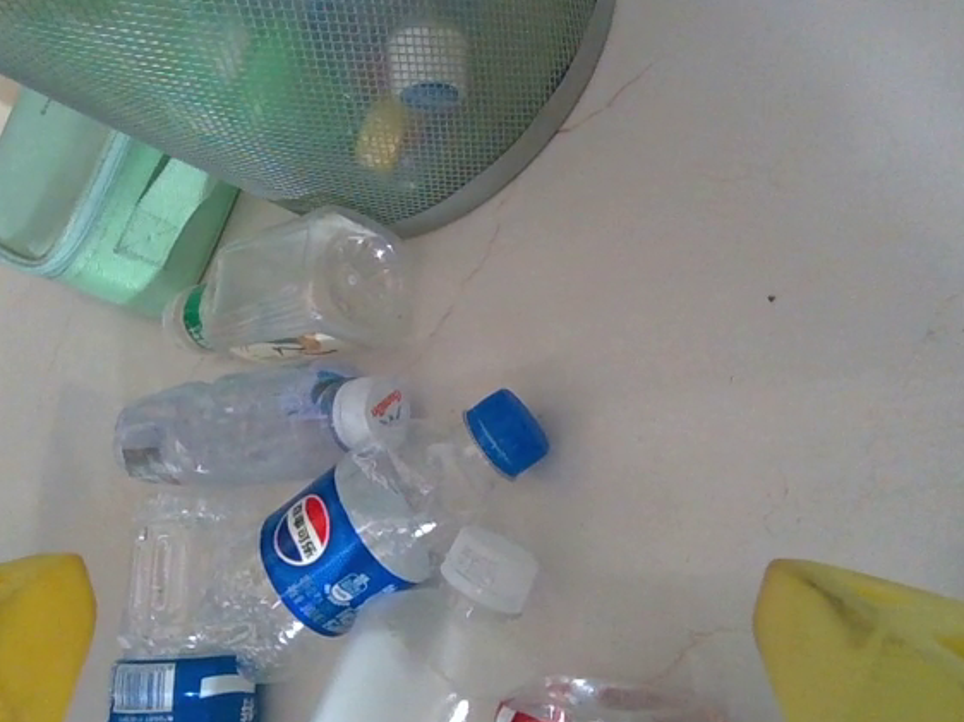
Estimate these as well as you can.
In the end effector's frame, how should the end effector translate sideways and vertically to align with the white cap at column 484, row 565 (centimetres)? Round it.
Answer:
Right 2 cm / down 9 cm
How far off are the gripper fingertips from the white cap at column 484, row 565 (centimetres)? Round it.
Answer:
About 13 cm
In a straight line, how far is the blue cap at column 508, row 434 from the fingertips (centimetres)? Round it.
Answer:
About 15 cm
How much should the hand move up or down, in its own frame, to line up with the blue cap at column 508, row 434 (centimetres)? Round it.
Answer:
Down 6 cm
